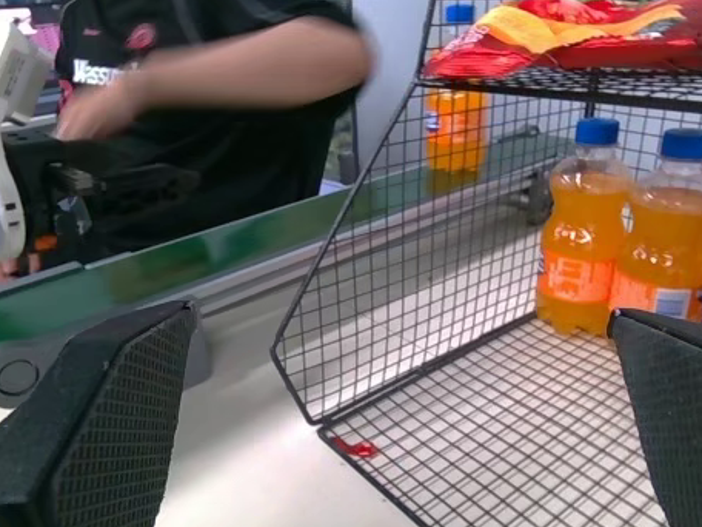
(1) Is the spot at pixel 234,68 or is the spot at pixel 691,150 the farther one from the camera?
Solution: The spot at pixel 234,68.
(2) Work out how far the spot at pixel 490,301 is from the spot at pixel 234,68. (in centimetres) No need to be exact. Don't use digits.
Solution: Thirty-seven centimetres.
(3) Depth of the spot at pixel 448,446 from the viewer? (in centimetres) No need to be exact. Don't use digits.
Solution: Thirty-six centimetres.
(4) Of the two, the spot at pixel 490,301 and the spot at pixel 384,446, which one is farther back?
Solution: The spot at pixel 490,301.
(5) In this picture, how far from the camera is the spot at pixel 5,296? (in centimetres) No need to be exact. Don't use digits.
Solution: Forty-two centimetres.
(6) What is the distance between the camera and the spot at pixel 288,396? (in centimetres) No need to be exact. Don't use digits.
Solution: Forty-two centimetres.
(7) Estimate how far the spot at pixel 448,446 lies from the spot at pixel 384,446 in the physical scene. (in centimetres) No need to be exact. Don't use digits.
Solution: Four centimetres.
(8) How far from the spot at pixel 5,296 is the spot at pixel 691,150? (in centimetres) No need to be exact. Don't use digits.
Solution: Forty-six centimetres.
